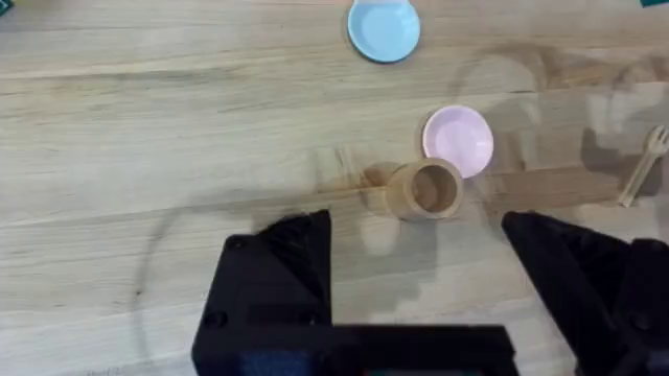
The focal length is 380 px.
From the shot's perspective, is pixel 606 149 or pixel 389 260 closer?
pixel 389 260

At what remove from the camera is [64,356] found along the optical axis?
1.125 feet

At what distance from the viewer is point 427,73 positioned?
1.377 feet

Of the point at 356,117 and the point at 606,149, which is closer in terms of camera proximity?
the point at 356,117

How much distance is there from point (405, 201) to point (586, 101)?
0.906 feet

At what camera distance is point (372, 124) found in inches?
15.96

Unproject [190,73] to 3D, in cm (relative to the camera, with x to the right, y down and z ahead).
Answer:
(-14.1, -11.9, 38.3)

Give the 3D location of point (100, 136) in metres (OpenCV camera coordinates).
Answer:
(-0.221, -0.053, 0.365)

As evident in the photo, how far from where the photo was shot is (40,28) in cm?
36.6

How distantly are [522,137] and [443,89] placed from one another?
105 millimetres

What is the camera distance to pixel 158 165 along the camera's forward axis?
370mm

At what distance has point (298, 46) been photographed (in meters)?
0.401

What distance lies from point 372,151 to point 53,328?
343mm

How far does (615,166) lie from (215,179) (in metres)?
0.451

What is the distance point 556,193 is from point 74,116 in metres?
0.509

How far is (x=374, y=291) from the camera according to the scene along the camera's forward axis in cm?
39.0

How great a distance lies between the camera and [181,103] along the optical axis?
37.9cm

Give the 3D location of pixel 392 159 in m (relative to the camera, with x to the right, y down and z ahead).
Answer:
(0.065, -0.035, 0.405)

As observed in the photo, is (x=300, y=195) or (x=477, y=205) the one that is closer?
(x=300, y=195)

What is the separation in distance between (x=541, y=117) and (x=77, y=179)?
0.491 m

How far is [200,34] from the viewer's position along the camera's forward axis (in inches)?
15.25
